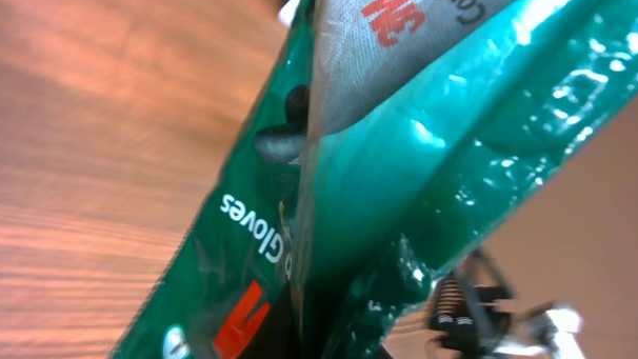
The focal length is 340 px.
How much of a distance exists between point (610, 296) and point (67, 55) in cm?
104.6

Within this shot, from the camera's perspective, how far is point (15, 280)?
269mm

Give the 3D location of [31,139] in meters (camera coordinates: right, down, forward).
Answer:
(-0.250, -0.035, 0.291)

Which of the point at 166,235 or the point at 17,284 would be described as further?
the point at 166,235

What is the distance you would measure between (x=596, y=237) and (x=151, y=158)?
0.93 metres

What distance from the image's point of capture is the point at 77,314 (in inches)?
11.57

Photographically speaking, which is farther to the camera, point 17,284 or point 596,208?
point 596,208

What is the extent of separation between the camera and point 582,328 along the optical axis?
766 mm

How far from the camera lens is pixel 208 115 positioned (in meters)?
0.42

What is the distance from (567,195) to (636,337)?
31.5 cm

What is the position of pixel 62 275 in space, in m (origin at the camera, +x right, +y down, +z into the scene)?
(-0.222, 0.083, 0.291)

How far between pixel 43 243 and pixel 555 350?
0.50 meters

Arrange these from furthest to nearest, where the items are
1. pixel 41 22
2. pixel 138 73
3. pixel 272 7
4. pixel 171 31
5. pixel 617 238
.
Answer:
1. pixel 617 238
2. pixel 272 7
3. pixel 171 31
4. pixel 138 73
5. pixel 41 22

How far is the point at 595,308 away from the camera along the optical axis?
754mm

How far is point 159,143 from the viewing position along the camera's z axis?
0.37 m

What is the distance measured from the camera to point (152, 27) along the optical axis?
0.39m

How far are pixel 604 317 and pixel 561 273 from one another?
0.367 ft

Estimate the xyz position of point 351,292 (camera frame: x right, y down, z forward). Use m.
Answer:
(0.006, 0.023, 0.069)

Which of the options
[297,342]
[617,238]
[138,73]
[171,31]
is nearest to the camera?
[297,342]

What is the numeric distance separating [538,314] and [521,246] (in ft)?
1.75

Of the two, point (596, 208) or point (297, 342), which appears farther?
point (596, 208)

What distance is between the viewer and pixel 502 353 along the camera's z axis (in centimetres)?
37.7

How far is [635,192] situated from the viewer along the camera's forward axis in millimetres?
757
